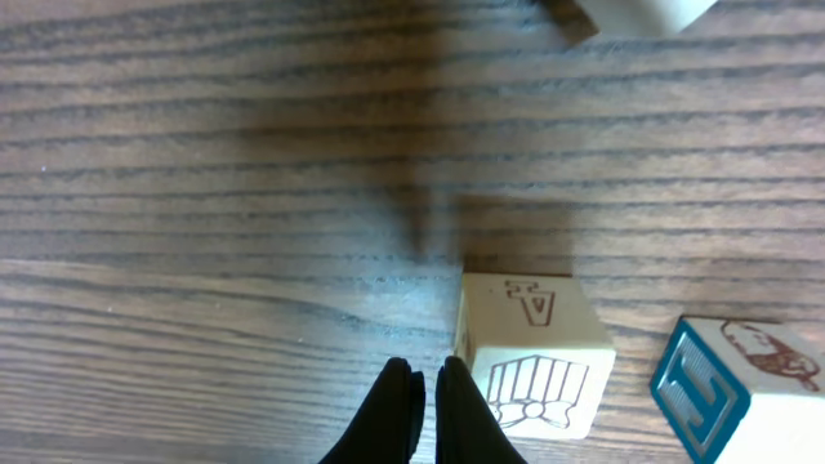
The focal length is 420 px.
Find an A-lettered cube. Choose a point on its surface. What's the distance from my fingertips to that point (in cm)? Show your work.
Where the fingertips would meet: at (409, 381), depth ≈ 9.5 cm
A-lettered cube: at (534, 347), depth ≈ 8.8 cm
Ahead = object depth − fingertip depth = 8.8 − 9.5 = -0.7 cm
Right of the fingertips ≈ 2.6 cm
Down from the fingertips ≈ -1.0 cm
Straight-line distance = √(ahead² + right² + down²) = √((-0.7)² + 2.6² + (-1.0)²) = 2.9 cm
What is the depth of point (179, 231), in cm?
11.1
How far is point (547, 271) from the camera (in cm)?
11.3
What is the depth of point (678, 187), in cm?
10.2
